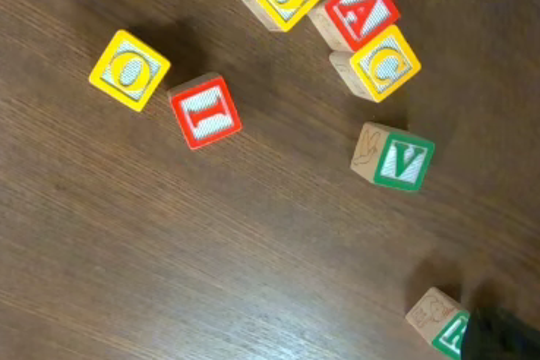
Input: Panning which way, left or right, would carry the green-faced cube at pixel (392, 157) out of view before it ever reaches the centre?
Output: left
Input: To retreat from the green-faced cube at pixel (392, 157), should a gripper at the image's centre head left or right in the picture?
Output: left
